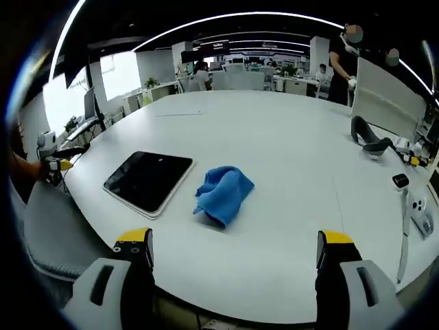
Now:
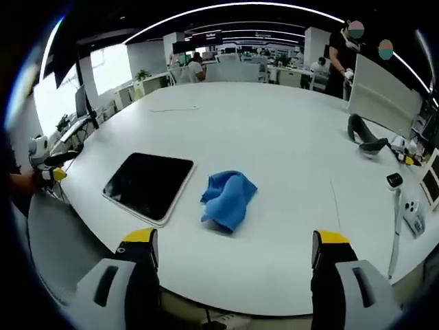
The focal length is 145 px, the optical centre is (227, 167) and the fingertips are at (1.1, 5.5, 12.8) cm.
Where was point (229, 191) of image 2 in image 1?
[224, 185]
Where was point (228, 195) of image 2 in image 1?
[223, 189]
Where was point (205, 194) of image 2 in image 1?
[200, 188]
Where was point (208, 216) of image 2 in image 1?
[200, 208]
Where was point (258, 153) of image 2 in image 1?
[258, 153]
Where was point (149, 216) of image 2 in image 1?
[144, 208]
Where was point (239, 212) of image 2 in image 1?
[232, 206]
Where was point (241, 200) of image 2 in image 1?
[236, 195]
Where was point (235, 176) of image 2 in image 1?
[231, 171]
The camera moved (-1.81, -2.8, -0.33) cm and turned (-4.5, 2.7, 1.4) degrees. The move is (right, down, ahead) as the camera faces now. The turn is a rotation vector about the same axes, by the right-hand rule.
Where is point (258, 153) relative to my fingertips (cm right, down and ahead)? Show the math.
Same point in image 1: (258, 153)
Lens distortion: small
Corrected for the turn = (258, 153) rotated by (4.5, -2.7, -1.4) degrees = (251, 141)
Disparity in y = 141 - 153 = -12 px
Pixels from centre = 141 - 167 = -26 px
Depth = (focal length * move down - pixels from centre * move ahead) / disparity = (145 * (-2.8) - (-26) * (-0.33)) / (-12) = (-406 - 8.58) / (-12) = -414.58 / (-12) = 34.5 cm
Right of the camera: about 7.6 cm
Down from the camera: about -3.3 cm
From the fingertips = (right, down, depth) - fingertips = (7.6, -3.3, 34.5) - (1.1, 5.5, 12.8) = (6.5, -8.8, 21.7) cm
Would the fingertips close on that exact spot? no
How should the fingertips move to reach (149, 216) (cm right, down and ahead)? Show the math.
Same point in image 1: (144, 208)
Lens distortion: significant, but it mostly cancels in the depth
Corrected for the turn = (144, 208) rotated by (4.5, -2.7, -1.4) degrees = (137, 199)
Disparity in y = 199 - 216 = -17 px
Pixels from centre = 199 - 167 = 32 px
Depth = (focal length * move down - pixels from centre * move ahead) / disparity = (145 * (-2.8) - 32 * (-0.33)) / (-17) = (-406 - (-10.56)) / (-17) = -395.44 / (-17) = 23.3 cm
Right of the camera: about -14.6 cm
Down from the camera: about 9.2 cm
From the fingertips = (right, down, depth) - fingertips = (-14.6, 9.2, 23.3) - (1.1, 5.5, 12.8) = (-15.7, 3.7, 10.5) cm
Would the fingertips close on that exact spot? no
